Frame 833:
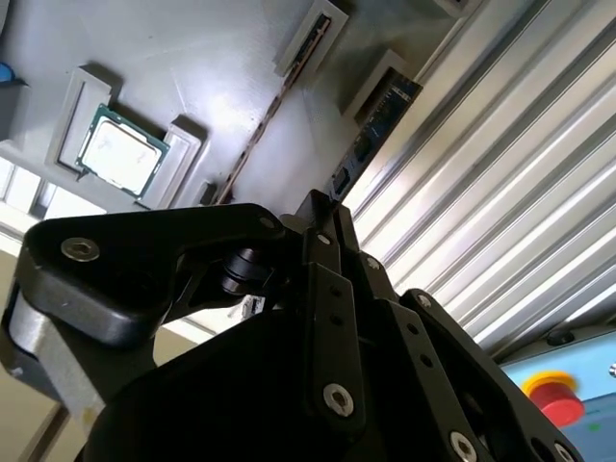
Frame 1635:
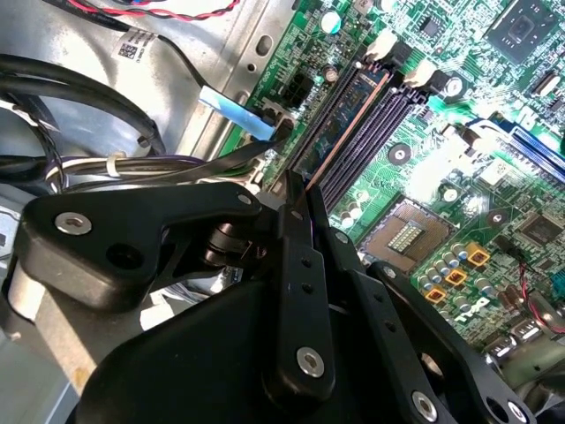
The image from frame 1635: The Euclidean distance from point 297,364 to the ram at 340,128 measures 12.9 cm.
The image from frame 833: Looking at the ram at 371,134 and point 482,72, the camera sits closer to the ram at 371,134.
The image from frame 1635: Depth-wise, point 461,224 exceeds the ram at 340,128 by 3.5 cm.
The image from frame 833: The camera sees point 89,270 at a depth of 6.9 cm.
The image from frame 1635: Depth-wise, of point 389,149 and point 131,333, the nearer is point 131,333.
